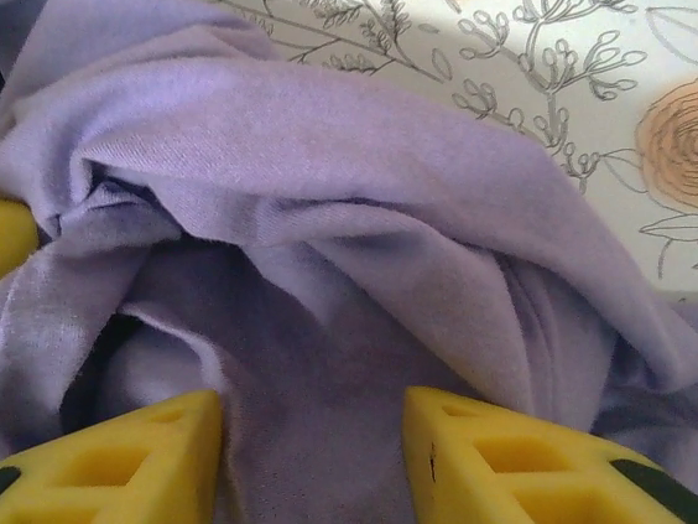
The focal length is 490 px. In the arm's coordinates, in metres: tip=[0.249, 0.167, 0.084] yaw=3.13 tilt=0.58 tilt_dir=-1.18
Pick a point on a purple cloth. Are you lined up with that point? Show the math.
Purple cloth: at (324, 244)
Going straight down, the gripper lands at: (318, 402)
Error right in the picture ≈ 0.003 m
Error up in the picture ≈ 0.032 m
Picture right, in the arm's axes = (cos(yaw), sin(yaw)) = (cos(3.13), sin(3.13)) = (-1.000, 0.012)
Picture up, in the arm's axes = (-sin(yaw), cos(yaw)) = (-0.012, -1.000)
Move = error right · picture right + error up · picture up = 0.003 · (-1.000, 0.012) + 0.032 · (-0.012, -1.000) = (-0.003, -0.032) m
Goal = tip + move = (0.249, 0.167) + (-0.003, -0.032) = (0.246, 0.135) m
Length of the move = √((-0.003)² + (-0.032)²) = 0.032 m
Lined up (within 0.02 m)? 0.032 ≥ 0.02, so no
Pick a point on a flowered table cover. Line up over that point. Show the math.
Flowered table cover: at (553, 34)
Going straight down, the gripper lands at: (318, 402)
Error right in the picture ≈ 0.065 m
Error up in the picture ≈ 0.100 m
Picture right, in the arm's axes = (cos(yaw), sin(yaw)) = (cos(3.13), sin(3.13)) = (-1.000, 0.012)
Picture up, in the arm's axes = (-sin(yaw), cos(yaw)) = (-0.012, -1.000)
Move = error right · picture right + error up · picture up = 0.065 · (-1.000, 0.012) + 0.100 · (-0.012, -1.000) = (-0.066, -0.099) m
Goal = tip + move = (0.249, 0.167) + (-0.066, -0.099) = (0.183, 0.068) m
Length of the move = √((-0.066)² + (-0.099)²) = 0.119 m
Lined up to begin with (within 0.02 m)? 0.119 ≥ 0.02, so no
